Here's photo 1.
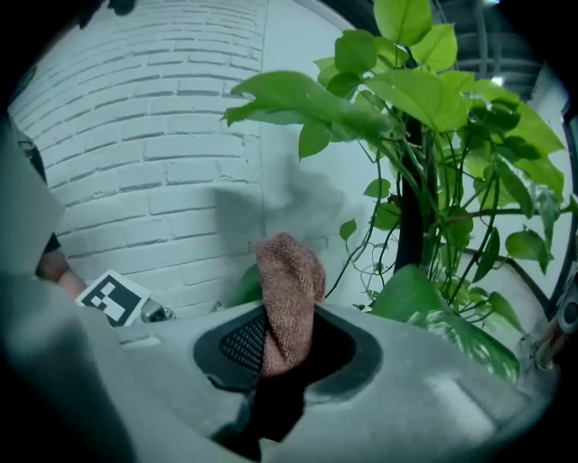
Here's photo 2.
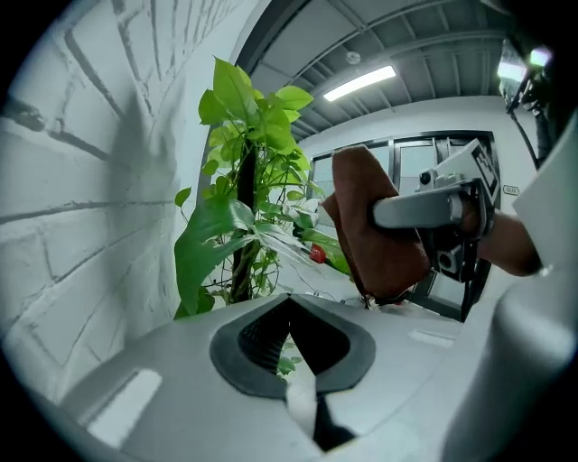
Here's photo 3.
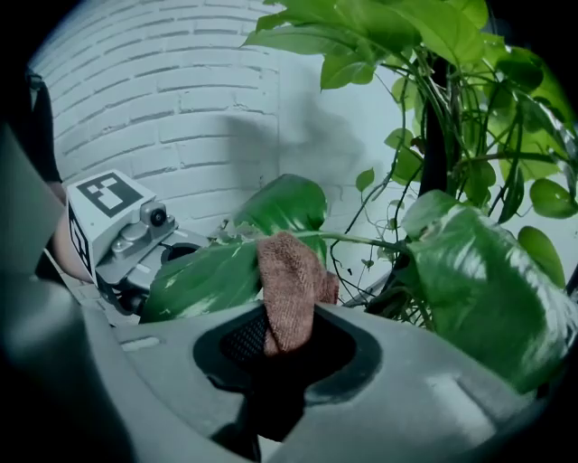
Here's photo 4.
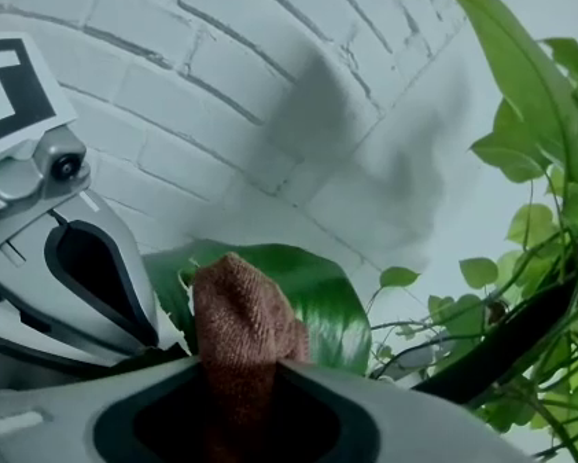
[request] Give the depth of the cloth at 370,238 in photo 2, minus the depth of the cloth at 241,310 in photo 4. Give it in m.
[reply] 0.021 m
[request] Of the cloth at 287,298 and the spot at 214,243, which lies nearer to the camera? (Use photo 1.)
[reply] The cloth at 287,298
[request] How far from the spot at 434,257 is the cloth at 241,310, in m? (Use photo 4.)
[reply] Around 0.716 m
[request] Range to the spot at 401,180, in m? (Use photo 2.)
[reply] Around 1.900 m
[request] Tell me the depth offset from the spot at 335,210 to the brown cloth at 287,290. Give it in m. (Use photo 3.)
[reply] Around -0.441 m
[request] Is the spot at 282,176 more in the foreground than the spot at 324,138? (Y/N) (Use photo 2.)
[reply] Y
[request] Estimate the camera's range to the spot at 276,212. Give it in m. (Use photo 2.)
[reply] Around 0.391 m
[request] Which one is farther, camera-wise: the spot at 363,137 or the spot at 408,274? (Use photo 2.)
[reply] The spot at 363,137
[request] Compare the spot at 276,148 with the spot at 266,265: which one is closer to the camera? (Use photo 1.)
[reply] The spot at 266,265
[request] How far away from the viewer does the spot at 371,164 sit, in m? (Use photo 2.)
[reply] Around 0.101 m
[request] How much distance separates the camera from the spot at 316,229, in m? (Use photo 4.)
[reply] Around 0.391 m
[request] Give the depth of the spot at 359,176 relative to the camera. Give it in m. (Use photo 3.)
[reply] Around 0.436 m
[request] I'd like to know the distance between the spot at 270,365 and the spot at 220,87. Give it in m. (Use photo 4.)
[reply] Around 0.264 m
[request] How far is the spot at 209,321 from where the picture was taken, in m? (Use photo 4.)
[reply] Around 0.084 m
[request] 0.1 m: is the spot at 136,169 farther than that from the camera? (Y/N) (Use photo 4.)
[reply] Y
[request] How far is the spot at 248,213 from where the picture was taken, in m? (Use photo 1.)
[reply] Around 0.360 m
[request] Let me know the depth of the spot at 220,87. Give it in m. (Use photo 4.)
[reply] Around 0.204 m
